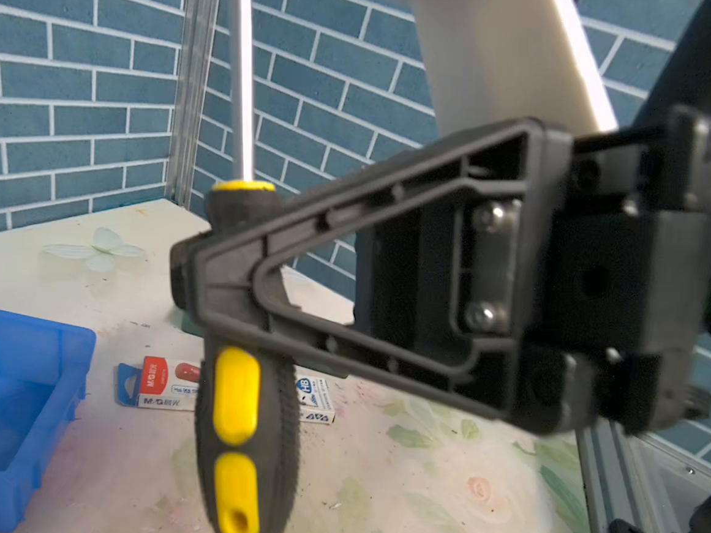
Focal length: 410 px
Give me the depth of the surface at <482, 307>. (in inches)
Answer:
4.0 in.
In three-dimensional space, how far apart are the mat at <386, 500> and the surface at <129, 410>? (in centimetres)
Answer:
Looks like 22.5 cm.
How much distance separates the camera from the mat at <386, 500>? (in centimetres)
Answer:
Approximately 33.8 cm.
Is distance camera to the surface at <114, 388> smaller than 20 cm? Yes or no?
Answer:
no
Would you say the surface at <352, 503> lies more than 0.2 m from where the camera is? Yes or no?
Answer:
yes
